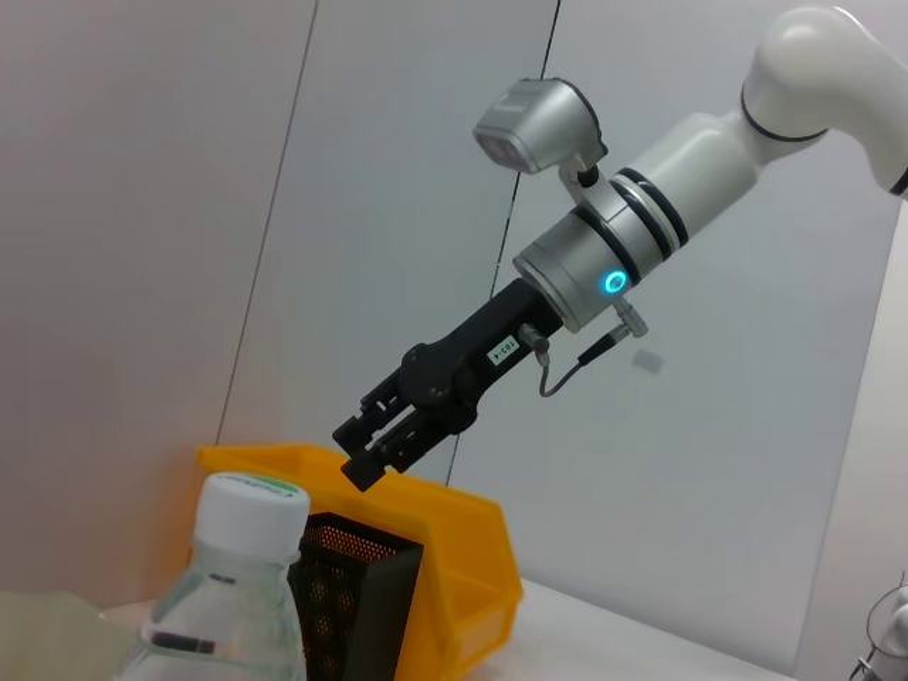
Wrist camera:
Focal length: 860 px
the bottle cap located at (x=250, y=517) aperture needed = 31 mm
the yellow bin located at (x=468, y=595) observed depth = 663 mm
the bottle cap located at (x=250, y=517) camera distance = 247 mm
